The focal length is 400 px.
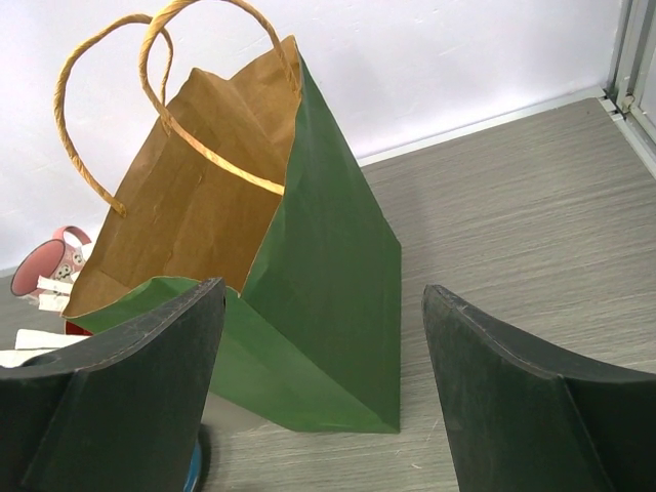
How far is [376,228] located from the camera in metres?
0.380

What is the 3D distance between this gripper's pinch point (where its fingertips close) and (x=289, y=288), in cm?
4.7

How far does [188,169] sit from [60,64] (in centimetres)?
34.6

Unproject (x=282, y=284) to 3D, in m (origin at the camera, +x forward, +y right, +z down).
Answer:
(0.187, -0.022, 0.018)

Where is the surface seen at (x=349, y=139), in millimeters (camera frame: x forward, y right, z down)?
(586, 28, -154)

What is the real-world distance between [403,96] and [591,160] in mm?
238

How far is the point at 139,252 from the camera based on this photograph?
25.1 centimetres

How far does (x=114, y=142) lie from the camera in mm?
588

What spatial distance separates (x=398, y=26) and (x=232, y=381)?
425mm

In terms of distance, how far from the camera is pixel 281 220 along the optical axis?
183 millimetres

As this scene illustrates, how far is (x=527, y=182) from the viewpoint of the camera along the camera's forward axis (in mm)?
459

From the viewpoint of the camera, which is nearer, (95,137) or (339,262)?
(339,262)

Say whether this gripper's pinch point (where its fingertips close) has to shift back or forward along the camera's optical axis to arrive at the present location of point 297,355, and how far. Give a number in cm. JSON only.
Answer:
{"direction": "forward", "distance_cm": 6.0}

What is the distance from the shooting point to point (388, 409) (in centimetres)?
33.7

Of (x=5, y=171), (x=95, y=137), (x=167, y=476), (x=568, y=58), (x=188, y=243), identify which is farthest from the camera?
(x=5, y=171)

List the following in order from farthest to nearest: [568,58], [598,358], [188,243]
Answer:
[568,58] > [598,358] > [188,243]

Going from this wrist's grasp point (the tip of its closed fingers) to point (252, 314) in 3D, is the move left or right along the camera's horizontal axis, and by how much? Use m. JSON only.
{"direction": "left", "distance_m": 0.030}

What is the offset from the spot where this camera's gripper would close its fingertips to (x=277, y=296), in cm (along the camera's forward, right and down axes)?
(3.5, -2.1, 0.5)

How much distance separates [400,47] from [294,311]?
1.342 feet

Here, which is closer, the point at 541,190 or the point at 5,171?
the point at 541,190

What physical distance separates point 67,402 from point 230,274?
0.911 feet

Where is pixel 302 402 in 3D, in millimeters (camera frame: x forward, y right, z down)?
(290, -19, 114)

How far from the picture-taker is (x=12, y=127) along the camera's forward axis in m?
0.566

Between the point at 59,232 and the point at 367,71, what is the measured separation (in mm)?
480

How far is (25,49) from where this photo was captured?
48.3cm

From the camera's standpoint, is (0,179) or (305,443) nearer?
(305,443)

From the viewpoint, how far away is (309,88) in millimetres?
259
